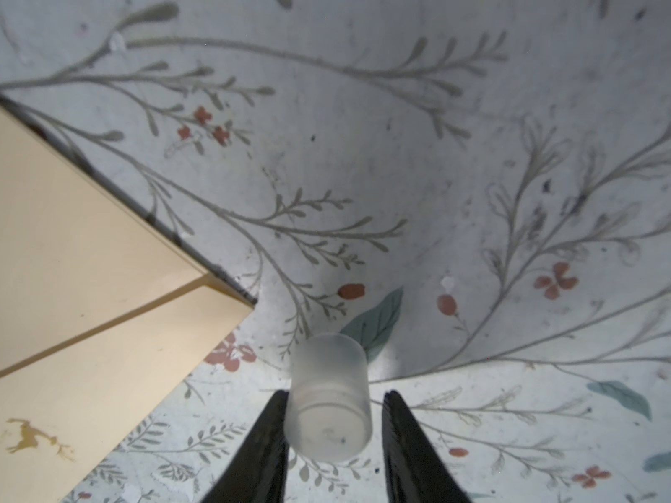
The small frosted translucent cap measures 0.9 inches across.
